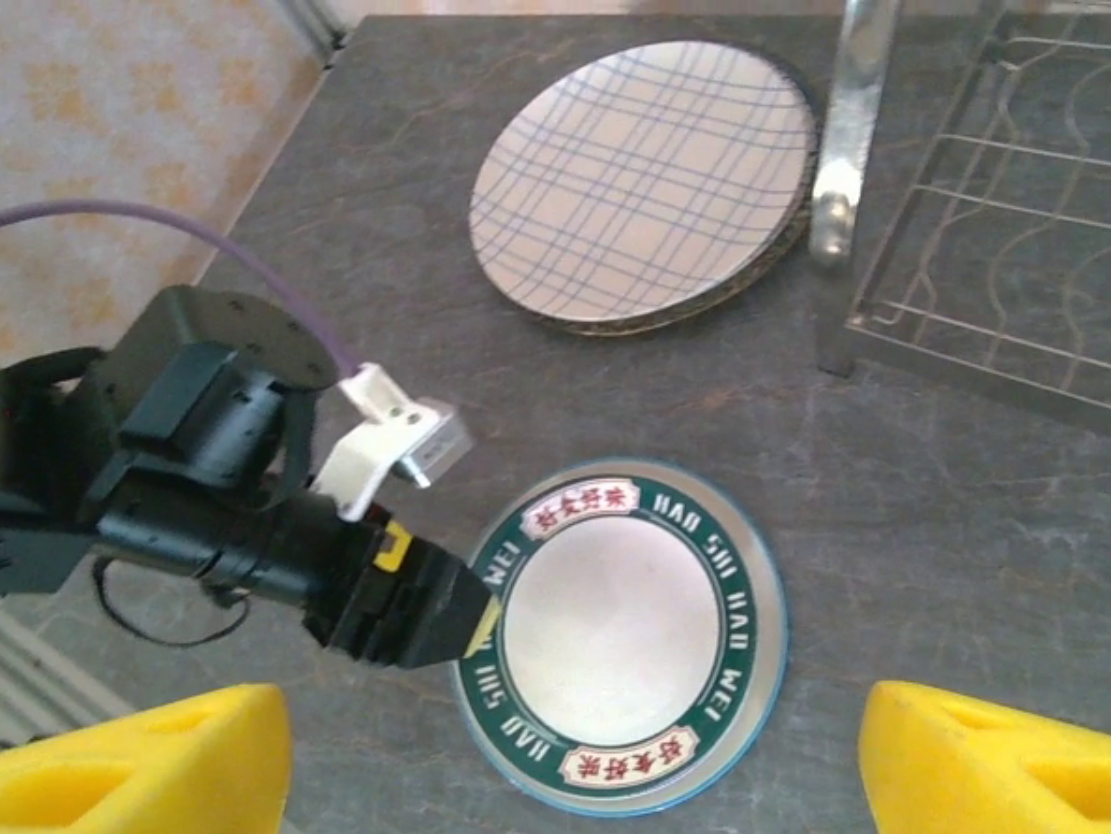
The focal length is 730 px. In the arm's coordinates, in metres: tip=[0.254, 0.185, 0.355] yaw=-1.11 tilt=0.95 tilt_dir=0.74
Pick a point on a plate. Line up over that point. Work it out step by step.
Plate: at (621, 683)
Spot straight below the gripper: (803, 772)
Offset right in the picture ~ -0.094 m
Offset up in the picture ~ 0.048 m
Picture right, in the arm's axes = (cos(yaw), sin(yaw)) = (cos(-1.11), sin(-1.11)) = (0.445, -0.896)
Picture up, in the arm's axes = (-sin(yaw), cos(yaw)) = (0.896, 0.445)
Move = offset right * picture right + offset up * picture up = -0.094 * (0.445, -0.896) + 0.048 * (0.896, 0.445) = (0.001, 0.106) m
Goal = tip + move = (0.254, 0.185) + (0.001, 0.106) = (0.255, 0.291) m
Length of the move = sqrt(0.001**2 + 0.106**2) = 0.106 m
Already lined up (within 0.02 m)? 0.106 >= 0.02, so no
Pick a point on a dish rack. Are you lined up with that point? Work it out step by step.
Dish rack: at (1010, 285)
Spot straight below the gripper: (803, 772)
Offset right in the picture ~ 0.146 m
Offset up in the picture ~ 0.245 m
Picture right, in the arm's axes = (cos(yaw), sin(yaw)) = (cos(-1.11), sin(-1.11)) = (0.445, -0.896)
Picture up, in the arm's axes = (-sin(yaw), cos(yaw)) = (0.896, 0.445)
Move = offset right * picture right + offset up * picture up = 0.146 * (0.445, -0.896) + 0.245 * (0.896, 0.445) = (0.284, -0.022) m
Goal = tip + move = (0.254, 0.185) + (0.284, -0.022) = (0.538, 0.163) m
Length of the move = sqrt(0.284**2 + (-0.022)**2) = 0.285 m
Lined up (within 0.02 m)? 0.285 >= 0.02, so no
